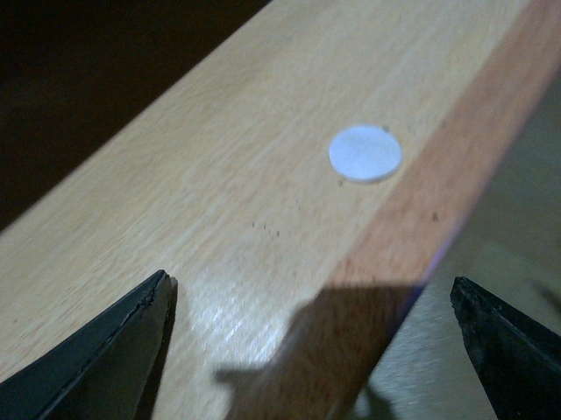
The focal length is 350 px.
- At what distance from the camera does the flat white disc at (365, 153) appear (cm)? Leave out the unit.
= 12.3
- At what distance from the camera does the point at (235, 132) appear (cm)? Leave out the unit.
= 13.5
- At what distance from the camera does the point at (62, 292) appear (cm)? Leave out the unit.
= 11.0
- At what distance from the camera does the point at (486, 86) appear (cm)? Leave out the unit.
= 13.3
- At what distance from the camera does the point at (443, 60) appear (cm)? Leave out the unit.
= 14.3
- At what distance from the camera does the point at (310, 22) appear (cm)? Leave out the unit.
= 16.5
